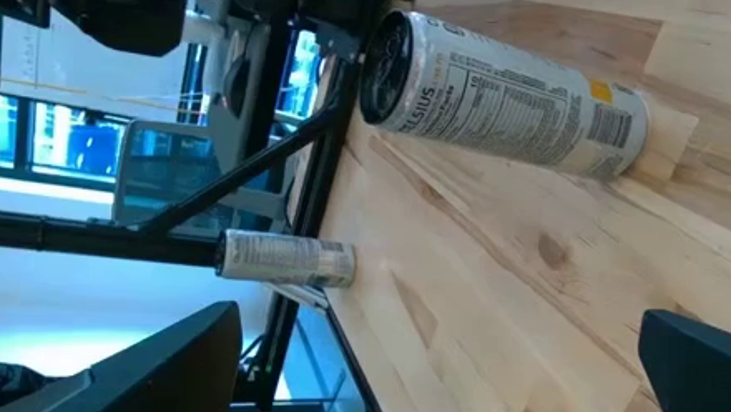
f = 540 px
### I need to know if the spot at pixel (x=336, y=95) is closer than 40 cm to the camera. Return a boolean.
false

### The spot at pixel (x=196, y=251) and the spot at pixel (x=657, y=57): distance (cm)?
64.7 cm

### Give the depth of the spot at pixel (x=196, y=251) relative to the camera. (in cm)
78.1 cm

